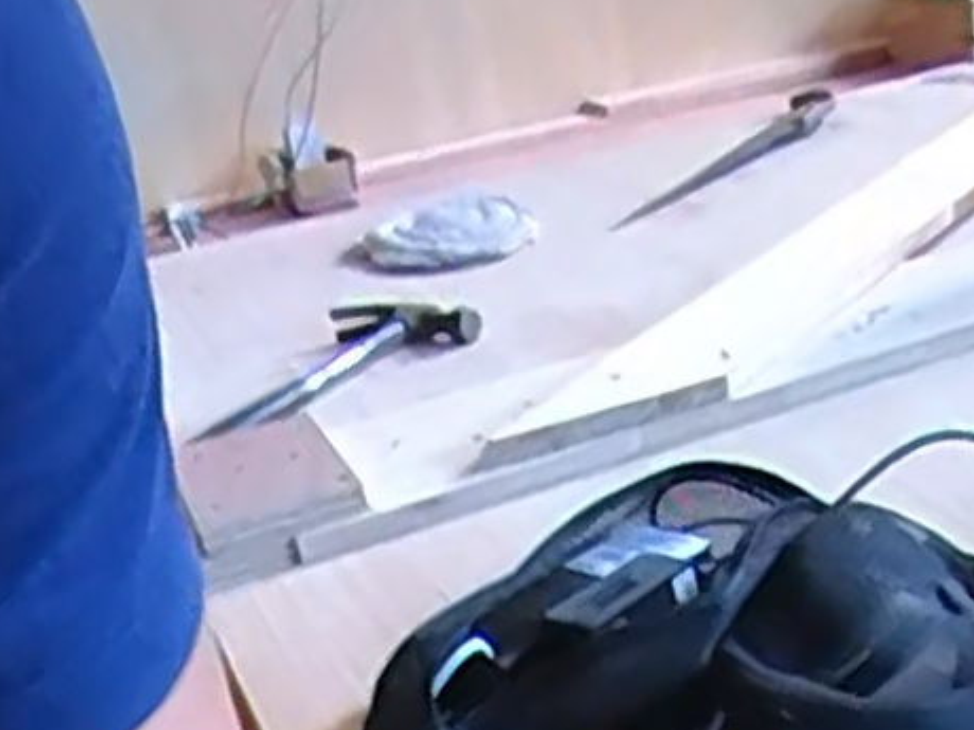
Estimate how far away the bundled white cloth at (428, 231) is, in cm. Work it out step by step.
Edges: (343, 255), (534, 217)
Actual size ≈ 19.8 cm
Size in pixels = √((534 - 343)² + (255 - 217)²) = 195 px
Focal length ≈ 1430 px
Distance = focal length · actual size / size in pixels = 1430 · 19.8 / 195 = 145.2 cm
